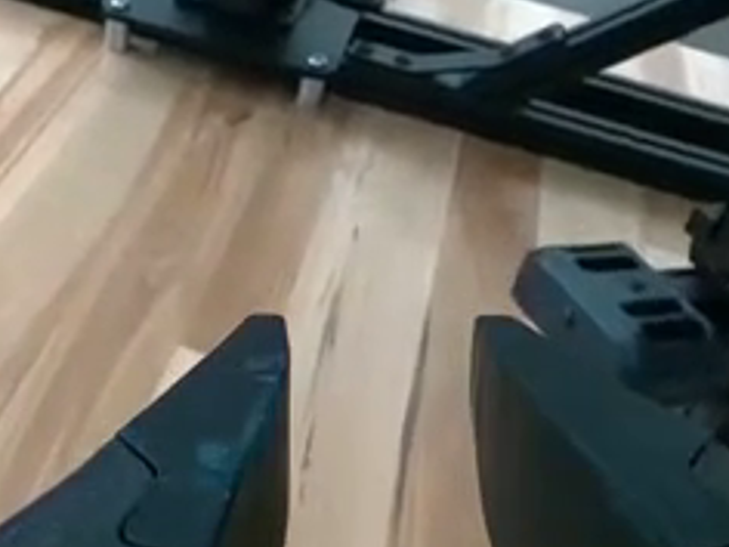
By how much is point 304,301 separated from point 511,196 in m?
0.140

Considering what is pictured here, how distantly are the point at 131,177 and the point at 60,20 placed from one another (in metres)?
0.140

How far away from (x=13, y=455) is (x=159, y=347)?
69mm

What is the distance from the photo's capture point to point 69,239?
40.2 cm

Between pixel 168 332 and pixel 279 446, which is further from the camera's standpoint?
pixel 168 332

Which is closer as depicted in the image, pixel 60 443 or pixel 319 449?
pixel 60 443

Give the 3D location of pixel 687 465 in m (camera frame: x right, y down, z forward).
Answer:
(0.023, 0.013, 0.074)

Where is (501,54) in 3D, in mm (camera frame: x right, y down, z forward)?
(69, -112, 509)

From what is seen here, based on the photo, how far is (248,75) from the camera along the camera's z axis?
524 millimetres

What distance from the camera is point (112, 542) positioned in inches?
2.38

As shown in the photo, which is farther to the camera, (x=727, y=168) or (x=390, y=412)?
(x=727, y=168)

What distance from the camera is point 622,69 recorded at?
62.4cm

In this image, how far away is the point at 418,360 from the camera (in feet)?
1.307

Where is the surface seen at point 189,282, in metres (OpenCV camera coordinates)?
(-0.071, 0.003, 0.401)

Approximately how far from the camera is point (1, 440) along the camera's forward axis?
32.6cm

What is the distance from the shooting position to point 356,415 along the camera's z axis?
371 millimetres

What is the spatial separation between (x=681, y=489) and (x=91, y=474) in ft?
0.132

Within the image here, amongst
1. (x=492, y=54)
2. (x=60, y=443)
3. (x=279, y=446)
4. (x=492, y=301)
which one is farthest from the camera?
(x=492, y=54)

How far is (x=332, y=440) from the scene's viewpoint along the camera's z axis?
0.360 metres

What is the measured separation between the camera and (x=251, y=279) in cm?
41.1

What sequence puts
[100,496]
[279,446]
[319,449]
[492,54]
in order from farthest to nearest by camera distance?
[492,54]
[319,449]
[279,446]
[100,496]

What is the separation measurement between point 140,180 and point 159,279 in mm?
63
